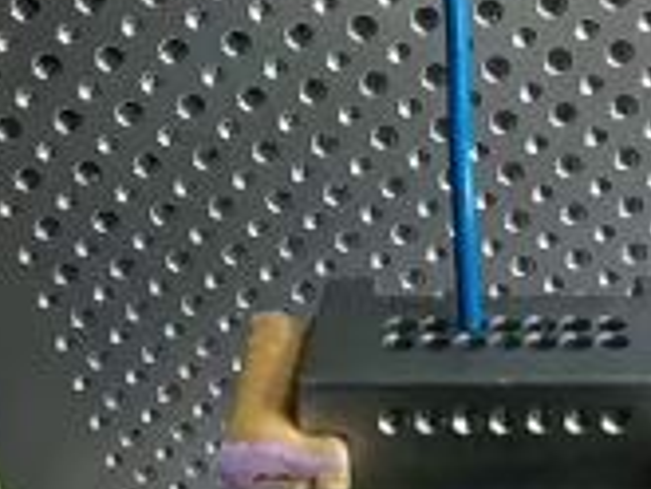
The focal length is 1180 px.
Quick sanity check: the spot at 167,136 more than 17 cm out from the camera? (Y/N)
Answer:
Y.
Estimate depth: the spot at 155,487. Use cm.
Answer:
49.7 cm.
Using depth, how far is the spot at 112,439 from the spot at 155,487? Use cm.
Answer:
3.0 cm.
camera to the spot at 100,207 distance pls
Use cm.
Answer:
41.9 cm.
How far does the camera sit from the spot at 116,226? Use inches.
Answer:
16.7 in.
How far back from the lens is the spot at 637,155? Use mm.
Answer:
393 mm.
